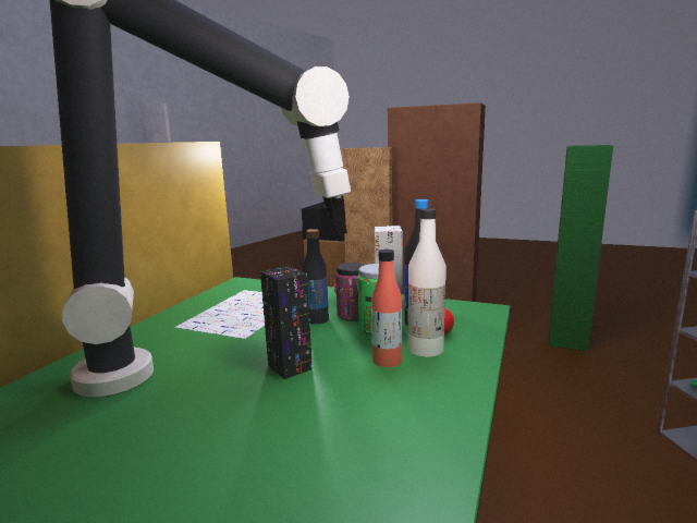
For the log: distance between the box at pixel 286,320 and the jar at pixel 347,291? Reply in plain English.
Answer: Around 0.290 meters.
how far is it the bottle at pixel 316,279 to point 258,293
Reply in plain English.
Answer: roughly 0.334 meters
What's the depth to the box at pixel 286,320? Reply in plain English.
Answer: It's roughly 0.831 meters from the lens.
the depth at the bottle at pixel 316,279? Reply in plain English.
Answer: The bottle at pixel 316,279 sits about 1.077 meters away.
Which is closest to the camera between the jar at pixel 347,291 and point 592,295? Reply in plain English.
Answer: The jar at pixel 347,291 is nearer the lens.
